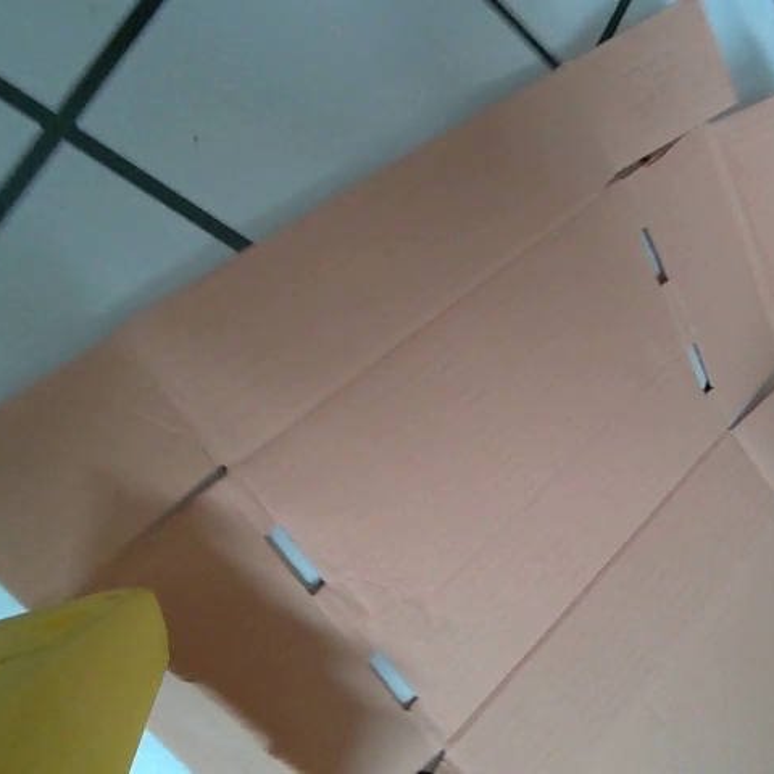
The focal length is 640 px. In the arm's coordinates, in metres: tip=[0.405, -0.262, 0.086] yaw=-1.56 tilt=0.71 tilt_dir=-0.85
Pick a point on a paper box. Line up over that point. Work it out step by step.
Paper box: pixel (499, 402)
Where the gripper would land: (307, 524)
Error right in the picture ≈ 0.056 m
Error up in the picture ≈ 0.029 m
Picture right, in the arm's axes = (cos(yaw), sin(yaw)) = (cos(-1.56), sin(-1.56)) = (0.011, -1.000)
Picture up, in the arm's axes = (-sin(yaw), cos(yaw)) = (1.000, 0.011)
Move = error right · picture right + error up · picture up = 0.056 · (0.011, -1.000) + 0.029 · (1.000, 0.011) = (0.030, -0.056) m
Goal = tip + move = (0.405, -0.262) + (0.030, -0.056) = (0.435, -0.318) m
Length of the move = √(0.030² + (-0.056)²) = 0.064 m
Lined up before moving (within 0.02 m)? 0.064 ≥ 0.02, so no
